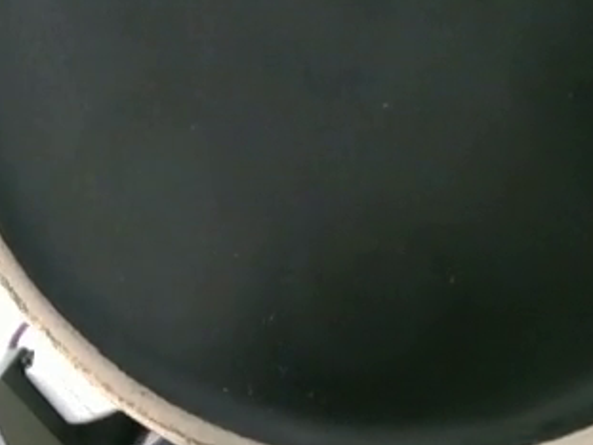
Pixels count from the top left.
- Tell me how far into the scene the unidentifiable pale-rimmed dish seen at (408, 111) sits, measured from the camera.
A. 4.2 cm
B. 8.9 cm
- B
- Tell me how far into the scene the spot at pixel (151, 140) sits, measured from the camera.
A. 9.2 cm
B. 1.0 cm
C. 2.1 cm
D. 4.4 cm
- A
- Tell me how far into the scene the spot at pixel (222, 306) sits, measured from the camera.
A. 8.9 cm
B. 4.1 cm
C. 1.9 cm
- A
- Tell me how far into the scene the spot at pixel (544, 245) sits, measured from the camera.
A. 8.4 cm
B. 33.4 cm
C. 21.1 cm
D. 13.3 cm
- A
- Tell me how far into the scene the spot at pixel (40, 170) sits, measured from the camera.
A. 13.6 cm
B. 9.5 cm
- B
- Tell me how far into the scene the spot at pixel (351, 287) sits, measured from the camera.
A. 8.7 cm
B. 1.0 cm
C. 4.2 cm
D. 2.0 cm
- A
